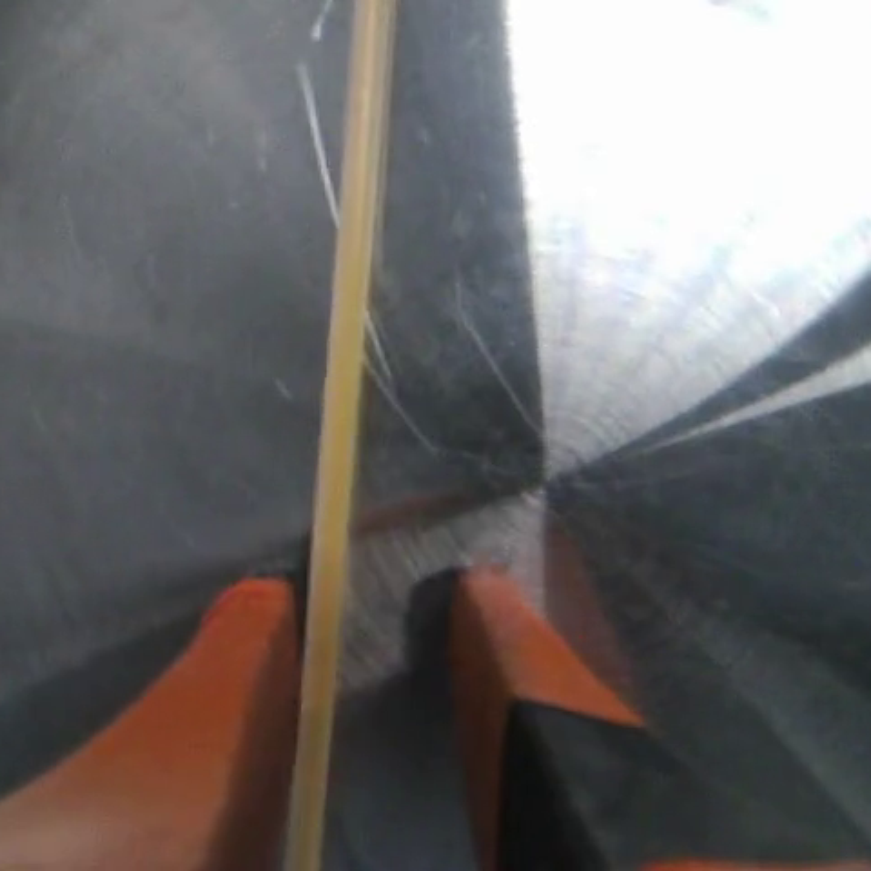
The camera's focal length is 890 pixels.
**how much distance between gripper fingers and the stick @ column 349, row 327
Measure in m.**
0.043 m

